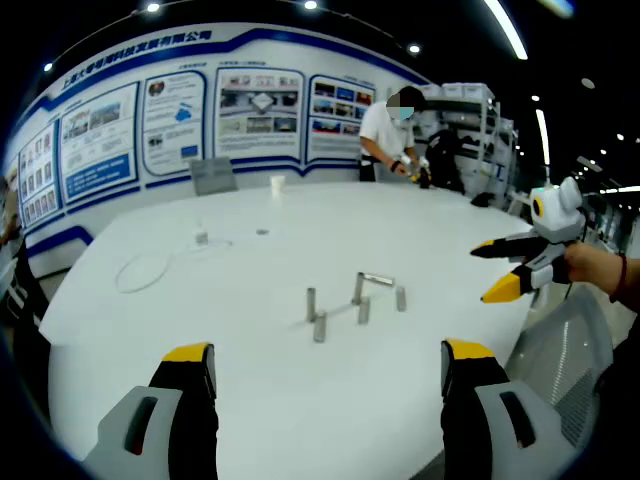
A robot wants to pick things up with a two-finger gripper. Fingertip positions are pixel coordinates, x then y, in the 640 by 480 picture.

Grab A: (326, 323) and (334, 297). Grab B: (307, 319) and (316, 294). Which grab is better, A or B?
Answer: B

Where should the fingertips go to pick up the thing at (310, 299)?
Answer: [[299, 304], [322, 308]]

